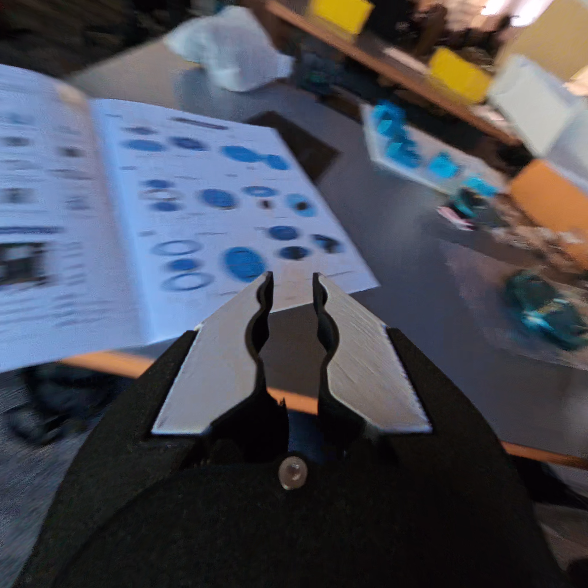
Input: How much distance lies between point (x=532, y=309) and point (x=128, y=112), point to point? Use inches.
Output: 20.0 inches.
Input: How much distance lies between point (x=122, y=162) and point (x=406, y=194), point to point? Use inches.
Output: 15.5 inches.
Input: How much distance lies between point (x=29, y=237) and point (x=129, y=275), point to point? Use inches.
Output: 2.3 inches.
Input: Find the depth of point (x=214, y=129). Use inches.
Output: 13.1 inches.
